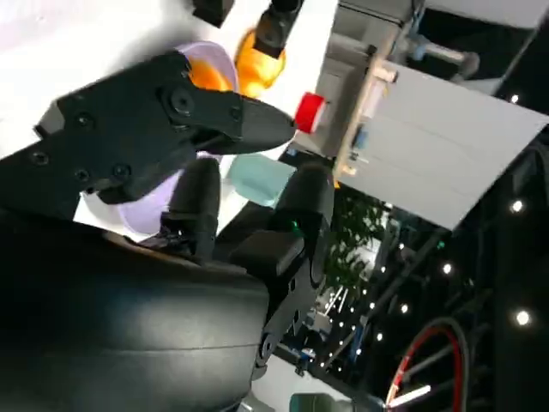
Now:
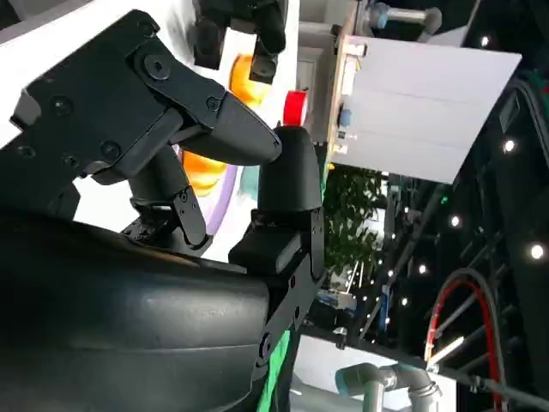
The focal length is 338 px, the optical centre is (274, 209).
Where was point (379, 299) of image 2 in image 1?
[355, 329]
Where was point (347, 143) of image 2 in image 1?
[358, 166]
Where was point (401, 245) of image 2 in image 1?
[388, 279]
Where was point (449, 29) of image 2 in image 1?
[484, 78]
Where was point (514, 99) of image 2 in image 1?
[531, 161]
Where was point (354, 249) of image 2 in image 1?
[341, 273]
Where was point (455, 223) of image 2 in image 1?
[446, 270]
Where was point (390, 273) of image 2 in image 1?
[372, 305]
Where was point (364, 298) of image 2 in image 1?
[341, 324]
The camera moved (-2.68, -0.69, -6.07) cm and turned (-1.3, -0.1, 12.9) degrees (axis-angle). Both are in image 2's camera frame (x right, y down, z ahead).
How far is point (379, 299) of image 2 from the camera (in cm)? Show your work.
Match in image 1: (355, 329)
Lens distortion: small
With the camera's turn undone = (355, 329) rotated by (1.3, 0.1, -12.9) degrees = (379, 300)
Disparity in y = 300 − 299 = 1 px, too small to triangulate
Estimated depth ≈ 507.7 cm
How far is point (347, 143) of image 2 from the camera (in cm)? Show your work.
Match in image 1: (358, 166)
Lens distortion: small
With the camera's turn undone = (358, 166) rotated by (1.3, 0.1, -12.9) degrees = (346, 140)
Disparity in y = 140 − 143 = -3 px, too small to triangulate
Estimated depth ≈ 277.4 cm
